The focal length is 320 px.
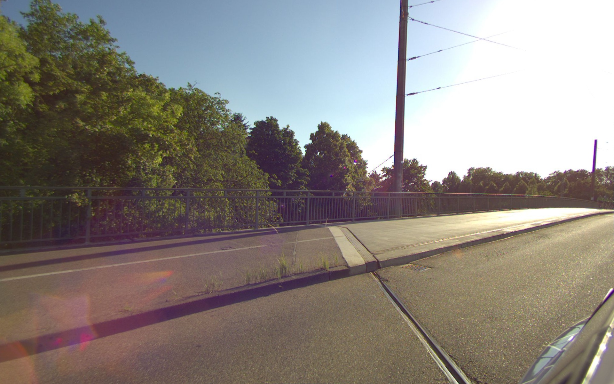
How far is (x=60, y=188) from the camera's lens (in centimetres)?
665

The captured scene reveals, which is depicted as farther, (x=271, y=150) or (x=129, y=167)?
(x=271, y=150)

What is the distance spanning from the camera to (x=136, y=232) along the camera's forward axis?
303 inches

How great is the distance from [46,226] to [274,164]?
31975 mm

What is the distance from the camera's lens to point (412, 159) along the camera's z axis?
2251 inches

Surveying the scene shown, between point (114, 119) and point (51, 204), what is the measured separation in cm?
264

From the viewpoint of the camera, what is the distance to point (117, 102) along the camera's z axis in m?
7.60

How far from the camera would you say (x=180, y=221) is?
849 centimetres

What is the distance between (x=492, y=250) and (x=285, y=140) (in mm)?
29065

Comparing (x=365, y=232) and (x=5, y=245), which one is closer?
(x=5, y=245)

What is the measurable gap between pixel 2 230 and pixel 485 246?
11702mm

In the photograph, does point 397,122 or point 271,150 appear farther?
point 271,150

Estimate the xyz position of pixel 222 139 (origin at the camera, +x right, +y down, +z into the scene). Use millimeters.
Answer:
(-3592, -2117, 14229)

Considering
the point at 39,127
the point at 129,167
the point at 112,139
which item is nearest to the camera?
the point at 112,139

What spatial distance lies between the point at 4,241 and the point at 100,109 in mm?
3402

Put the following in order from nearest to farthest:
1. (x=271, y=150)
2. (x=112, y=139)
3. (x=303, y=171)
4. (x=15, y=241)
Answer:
(x=15, y=241), (x=112, y=139), (x=271, y=150), (x=303, y=171)

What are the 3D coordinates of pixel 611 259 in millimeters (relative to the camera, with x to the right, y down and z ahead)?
(7162, 1575, 7367)

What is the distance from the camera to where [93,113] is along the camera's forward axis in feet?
24.9

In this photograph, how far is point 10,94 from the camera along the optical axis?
8.91m

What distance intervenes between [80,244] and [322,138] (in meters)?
38.6

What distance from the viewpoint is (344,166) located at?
43.7 meters

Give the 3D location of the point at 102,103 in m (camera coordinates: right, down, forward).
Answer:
(-5.07, -2.07, 8.03)

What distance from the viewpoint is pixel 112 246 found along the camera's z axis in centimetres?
675
